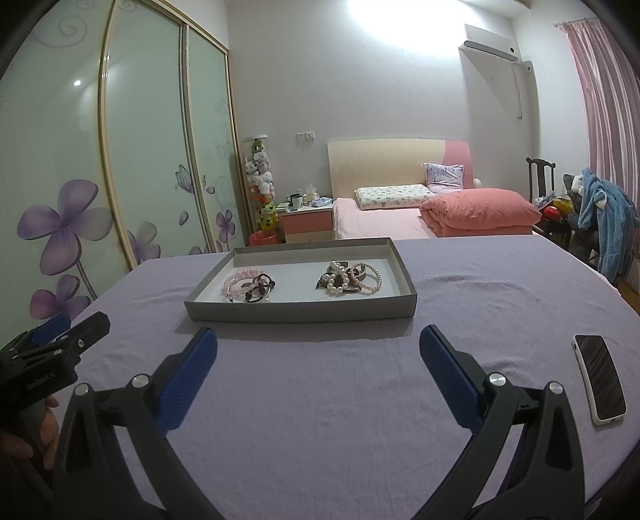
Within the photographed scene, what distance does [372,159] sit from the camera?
2100mm

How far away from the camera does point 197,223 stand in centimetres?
152.9

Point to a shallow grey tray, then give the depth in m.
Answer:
(297, 314), 0.302 m

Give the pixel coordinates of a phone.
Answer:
(602, 377)

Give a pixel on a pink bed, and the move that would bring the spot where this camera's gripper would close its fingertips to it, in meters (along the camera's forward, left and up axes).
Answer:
[384,218], offset (1.541, -0.455, 0.336)

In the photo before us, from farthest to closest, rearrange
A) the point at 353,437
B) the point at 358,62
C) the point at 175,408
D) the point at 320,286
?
the point at 358,62 → the point at 320,286 → the point at 353,437 → the point at 175,408

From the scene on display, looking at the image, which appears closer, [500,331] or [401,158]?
[500,331]

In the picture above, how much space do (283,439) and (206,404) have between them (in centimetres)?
9.0

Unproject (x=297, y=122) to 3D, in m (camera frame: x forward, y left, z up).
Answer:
(2.053, 0.201, 1.307)

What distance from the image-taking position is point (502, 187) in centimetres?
211.7

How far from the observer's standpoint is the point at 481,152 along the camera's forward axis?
6.565 ft

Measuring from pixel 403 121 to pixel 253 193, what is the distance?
1.593 m

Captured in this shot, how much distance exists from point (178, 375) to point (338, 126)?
93.68 inches

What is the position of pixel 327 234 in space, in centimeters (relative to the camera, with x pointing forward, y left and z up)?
(212.1, -7.1, 22.7)

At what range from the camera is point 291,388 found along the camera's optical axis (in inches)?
8.57

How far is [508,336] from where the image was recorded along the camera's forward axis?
0.727ft

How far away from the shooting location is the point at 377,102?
1.928 metres

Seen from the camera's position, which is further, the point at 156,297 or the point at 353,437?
the point at 156,297

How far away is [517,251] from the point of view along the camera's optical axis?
411 millimetres

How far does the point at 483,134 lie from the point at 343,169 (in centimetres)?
161.2
